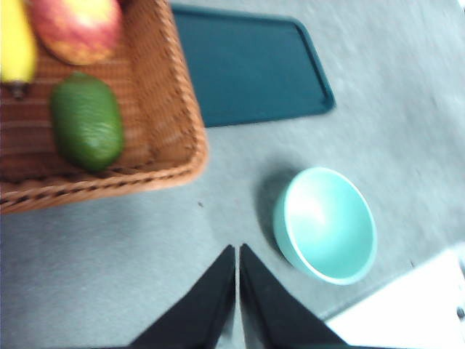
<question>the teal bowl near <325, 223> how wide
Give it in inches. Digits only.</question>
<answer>4.7</answer>
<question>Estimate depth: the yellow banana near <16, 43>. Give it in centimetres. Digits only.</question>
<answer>25.8</answer>
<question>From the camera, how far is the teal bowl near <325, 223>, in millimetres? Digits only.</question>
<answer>411</answer>
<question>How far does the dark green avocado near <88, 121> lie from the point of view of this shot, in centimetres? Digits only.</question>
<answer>25.2</answer>
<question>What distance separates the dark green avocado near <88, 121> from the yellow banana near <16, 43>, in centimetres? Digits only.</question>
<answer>8.7</answer>
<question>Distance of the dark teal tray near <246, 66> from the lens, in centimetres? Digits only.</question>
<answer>44.0</answer>
